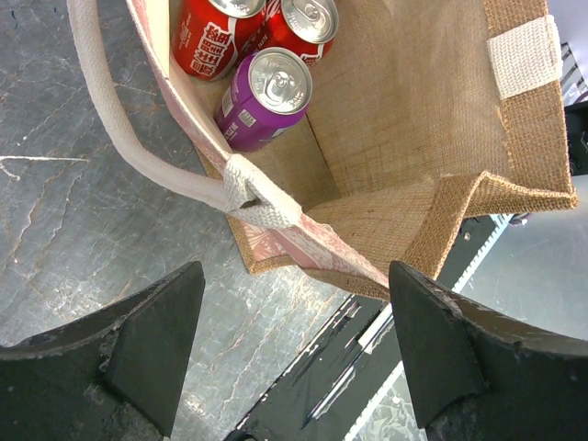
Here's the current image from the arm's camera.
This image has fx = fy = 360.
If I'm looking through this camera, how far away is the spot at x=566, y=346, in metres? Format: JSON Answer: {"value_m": 0.064}
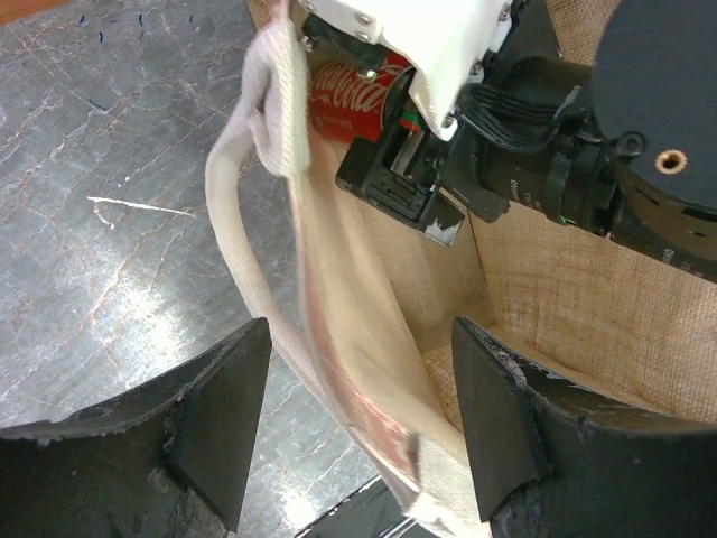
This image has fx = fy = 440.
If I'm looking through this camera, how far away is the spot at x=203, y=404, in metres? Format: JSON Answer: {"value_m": 0.086}
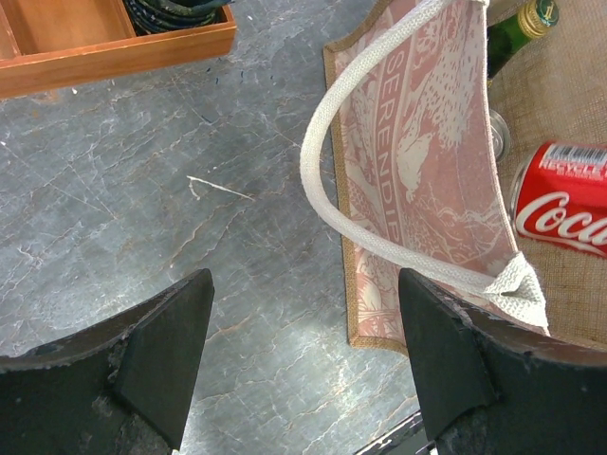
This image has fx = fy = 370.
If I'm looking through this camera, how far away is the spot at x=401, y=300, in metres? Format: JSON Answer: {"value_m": 0.143}
